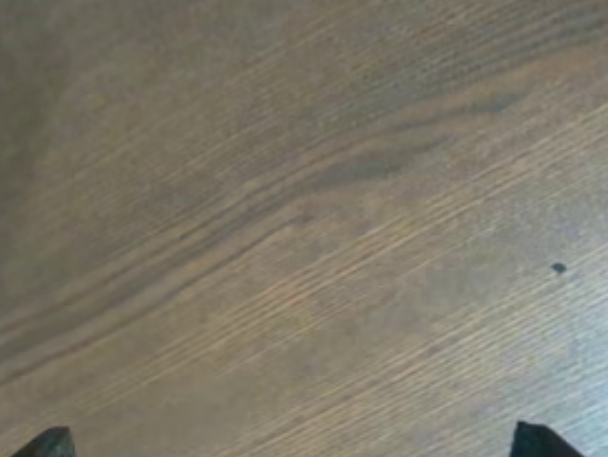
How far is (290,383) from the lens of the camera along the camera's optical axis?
0.30m

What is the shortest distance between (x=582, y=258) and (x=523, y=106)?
0.07 metres

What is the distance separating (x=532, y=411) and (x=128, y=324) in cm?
17.4

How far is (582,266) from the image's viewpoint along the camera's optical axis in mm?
294

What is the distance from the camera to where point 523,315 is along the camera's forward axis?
296mm

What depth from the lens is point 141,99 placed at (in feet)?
1.03

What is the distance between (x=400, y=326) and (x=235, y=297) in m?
0.07

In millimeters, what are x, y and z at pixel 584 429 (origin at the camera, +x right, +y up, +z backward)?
(113, -81, -293)

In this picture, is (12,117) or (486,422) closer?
(486,422)

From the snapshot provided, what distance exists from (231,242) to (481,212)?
10.6 cm

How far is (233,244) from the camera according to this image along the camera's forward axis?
30.8 cm

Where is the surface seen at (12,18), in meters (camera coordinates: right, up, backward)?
(-0.135, 0.097, -0.320)

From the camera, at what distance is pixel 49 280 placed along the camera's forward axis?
31.5cm

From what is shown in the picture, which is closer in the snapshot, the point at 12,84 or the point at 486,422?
the point at 486,422

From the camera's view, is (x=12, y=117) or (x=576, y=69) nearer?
(x=576, y=69)

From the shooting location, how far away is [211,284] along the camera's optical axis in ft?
1.01

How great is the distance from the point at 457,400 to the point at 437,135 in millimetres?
110

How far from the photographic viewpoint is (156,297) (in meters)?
0.31

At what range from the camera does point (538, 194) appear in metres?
0.30

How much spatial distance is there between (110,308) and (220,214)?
0.06 m

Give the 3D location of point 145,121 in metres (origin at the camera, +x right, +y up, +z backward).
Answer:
(-0.070, 0.047, -0.313)
